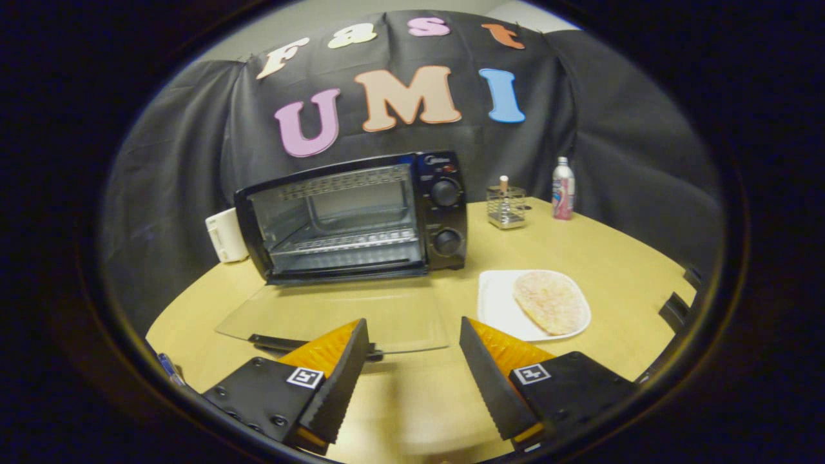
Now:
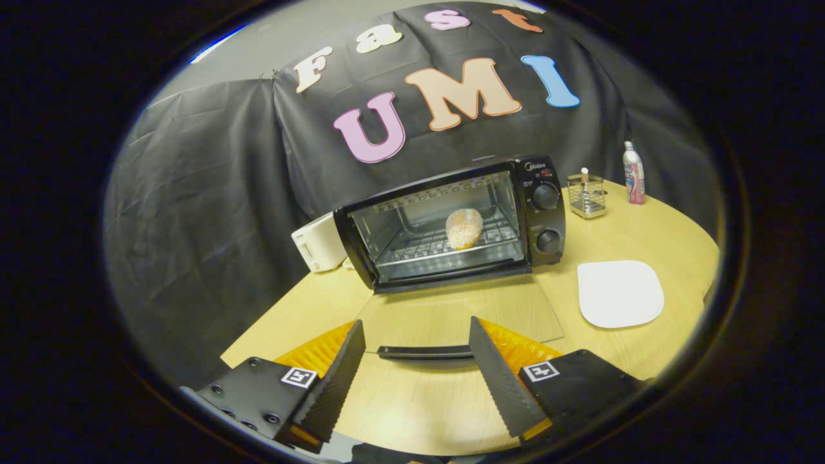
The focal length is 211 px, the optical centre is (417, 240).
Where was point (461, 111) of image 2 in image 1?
[399, 114]
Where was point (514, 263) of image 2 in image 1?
[411, 265]
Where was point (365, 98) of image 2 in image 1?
[312, 91]
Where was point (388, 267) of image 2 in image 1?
[282, 257]
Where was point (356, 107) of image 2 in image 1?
[300, 100]
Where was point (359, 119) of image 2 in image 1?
[299, 112]
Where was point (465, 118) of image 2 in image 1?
[400, 122]
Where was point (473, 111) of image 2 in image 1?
[410, 116]
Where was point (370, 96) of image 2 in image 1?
[317, 90]
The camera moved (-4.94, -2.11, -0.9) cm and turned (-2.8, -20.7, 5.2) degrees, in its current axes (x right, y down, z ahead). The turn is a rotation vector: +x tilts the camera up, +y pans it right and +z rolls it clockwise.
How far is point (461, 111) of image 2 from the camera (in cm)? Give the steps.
Same point in image 1: (399, 114)
Lens distortion: too large to triangulate
Depth by eye ~ 61.2 cm
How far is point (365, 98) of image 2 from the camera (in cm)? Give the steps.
Same point in image 1: (312, 91)
Lens distortion: too large to triangulate
Depth by eye ~ 66.5 cm
